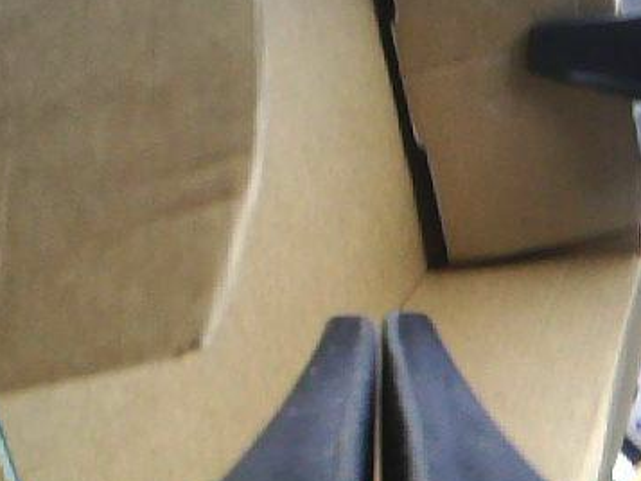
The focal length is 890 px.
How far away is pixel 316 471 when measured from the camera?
82 millimetres

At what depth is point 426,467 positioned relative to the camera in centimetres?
8.2

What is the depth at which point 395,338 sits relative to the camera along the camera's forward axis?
109mm

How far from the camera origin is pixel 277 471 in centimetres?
8.2

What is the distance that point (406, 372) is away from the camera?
99mm

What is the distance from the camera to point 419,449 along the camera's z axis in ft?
0.280
